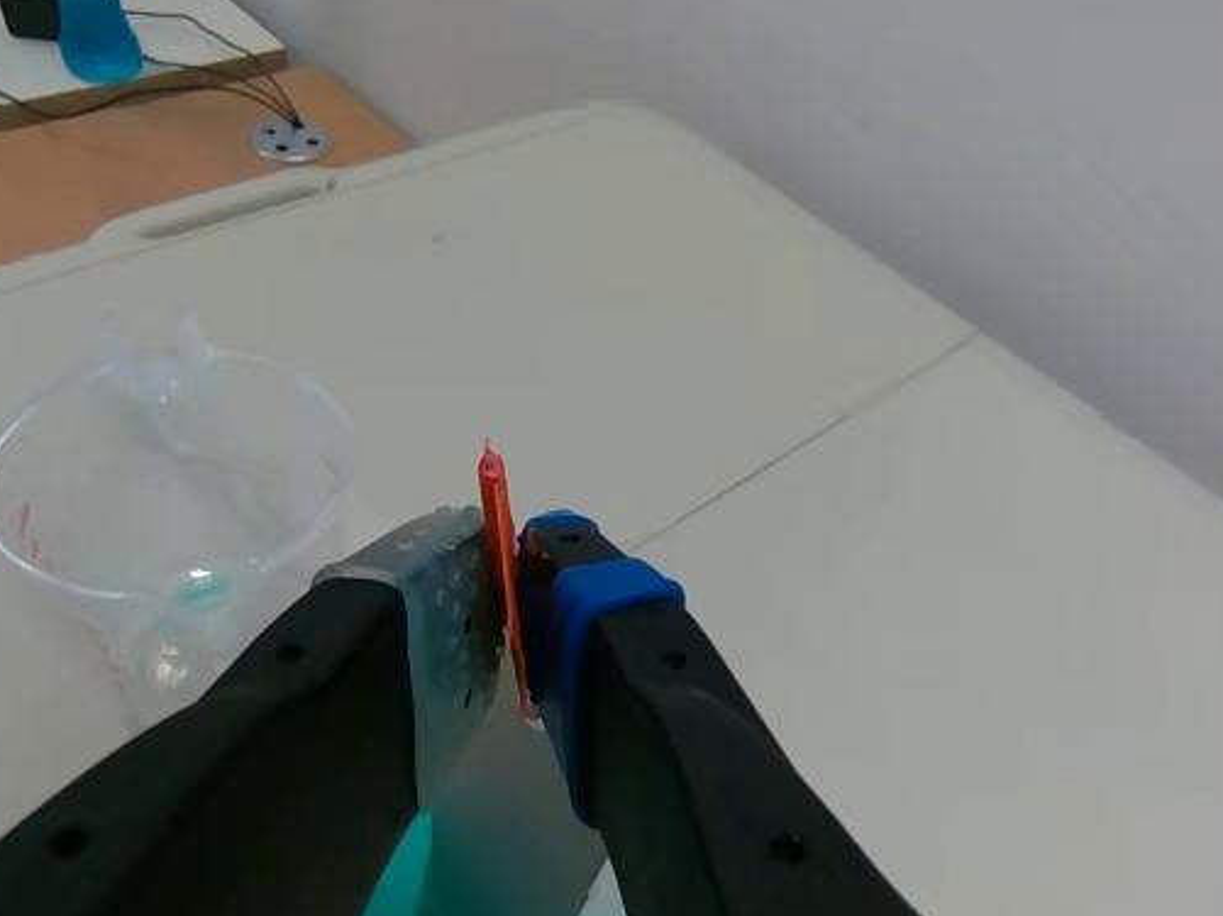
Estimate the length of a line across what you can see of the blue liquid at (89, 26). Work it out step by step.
Real span ≈ 5.7 cm
Opposite edges: (61, 28), (127, 25)
Span in the image = √((127 - 61)² + (28 - 25)²) = 66 px
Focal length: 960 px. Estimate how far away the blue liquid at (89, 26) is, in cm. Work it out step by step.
Depth = focal length × real span / span in the image = 960 × 5.7 / 66 = 82.9 cm
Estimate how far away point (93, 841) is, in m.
0.06
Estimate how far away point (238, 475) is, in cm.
30.2
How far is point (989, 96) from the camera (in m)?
0.52
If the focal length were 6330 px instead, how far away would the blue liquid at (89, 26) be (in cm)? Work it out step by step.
Depth = focal length × real span / span in the image = 6330 × 5.7 / 66 = 546.7 cm
